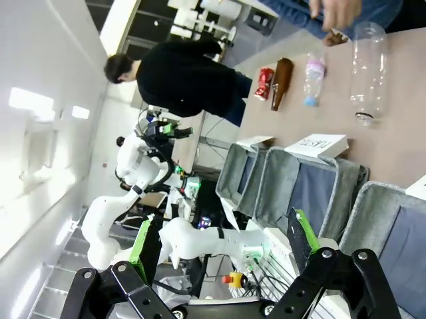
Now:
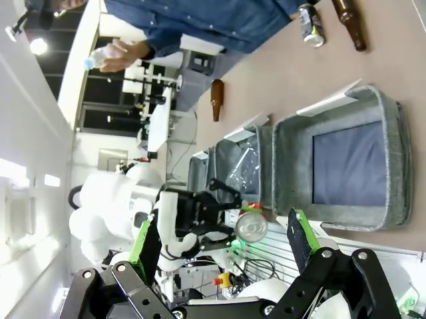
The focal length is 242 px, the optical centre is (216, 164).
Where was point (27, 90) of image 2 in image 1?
[65, 21]
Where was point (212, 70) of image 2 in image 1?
[270, 31]
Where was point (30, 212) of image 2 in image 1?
[51, 145]
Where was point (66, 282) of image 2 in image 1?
[76, 214]
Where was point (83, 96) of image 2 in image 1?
[129, 29]
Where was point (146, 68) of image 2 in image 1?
[199, 13]
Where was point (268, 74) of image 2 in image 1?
[362, 83]
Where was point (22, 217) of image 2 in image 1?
[42, 150]
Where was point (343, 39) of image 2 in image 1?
out of view
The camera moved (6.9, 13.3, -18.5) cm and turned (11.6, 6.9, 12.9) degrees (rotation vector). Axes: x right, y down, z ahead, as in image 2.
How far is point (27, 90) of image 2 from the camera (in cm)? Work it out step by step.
Match in image 1: (65, 21)
Lens distortion: too large to triangulate
Depth: about 230.2 cm
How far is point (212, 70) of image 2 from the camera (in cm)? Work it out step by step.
Match in image 1: (270, 31)
Lens distortion: too large to triangulate
Depth: about 329.2 cm
